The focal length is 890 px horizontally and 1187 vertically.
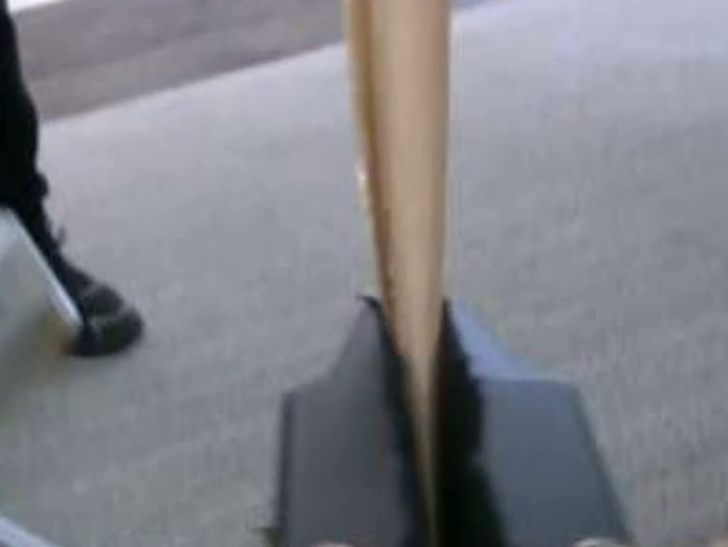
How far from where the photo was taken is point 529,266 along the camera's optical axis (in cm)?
122.2

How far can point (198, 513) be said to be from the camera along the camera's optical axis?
2.965 ft

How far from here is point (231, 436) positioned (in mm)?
1009

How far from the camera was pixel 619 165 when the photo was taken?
1.471 metres

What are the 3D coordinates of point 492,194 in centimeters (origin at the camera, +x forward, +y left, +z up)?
(145.1, -20.8, 9.5)

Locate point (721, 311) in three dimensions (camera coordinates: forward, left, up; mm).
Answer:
(1047, -421, -35)

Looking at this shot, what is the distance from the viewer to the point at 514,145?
1.627m

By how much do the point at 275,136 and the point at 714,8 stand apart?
1.118 metres

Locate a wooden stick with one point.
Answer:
(396, 39)

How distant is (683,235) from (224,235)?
0.740 meters

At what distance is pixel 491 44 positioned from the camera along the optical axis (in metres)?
2.260

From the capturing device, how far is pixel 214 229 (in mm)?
1540

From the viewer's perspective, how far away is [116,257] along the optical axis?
1505 mm

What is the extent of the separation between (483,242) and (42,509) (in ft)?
2.247

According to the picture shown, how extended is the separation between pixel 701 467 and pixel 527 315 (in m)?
0.320
